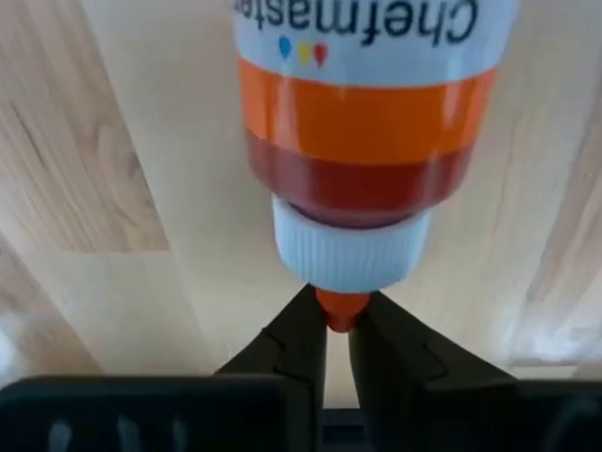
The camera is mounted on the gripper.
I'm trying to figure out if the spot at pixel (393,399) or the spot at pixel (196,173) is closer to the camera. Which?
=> The spot at pixel (393,399)
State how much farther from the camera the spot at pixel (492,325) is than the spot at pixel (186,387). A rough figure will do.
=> 99 mm
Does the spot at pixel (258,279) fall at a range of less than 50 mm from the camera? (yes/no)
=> No
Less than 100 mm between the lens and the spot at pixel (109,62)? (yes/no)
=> Yes
